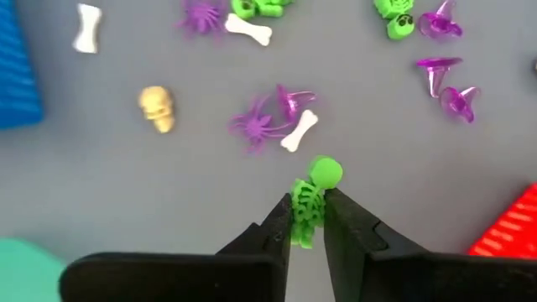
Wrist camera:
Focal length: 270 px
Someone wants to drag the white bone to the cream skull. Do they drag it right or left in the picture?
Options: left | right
left
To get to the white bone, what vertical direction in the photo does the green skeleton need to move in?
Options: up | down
up
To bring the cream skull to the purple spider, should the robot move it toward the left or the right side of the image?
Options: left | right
right
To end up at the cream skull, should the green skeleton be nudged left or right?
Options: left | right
left
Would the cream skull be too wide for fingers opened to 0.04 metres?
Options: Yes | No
No
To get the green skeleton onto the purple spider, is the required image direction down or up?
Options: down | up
up
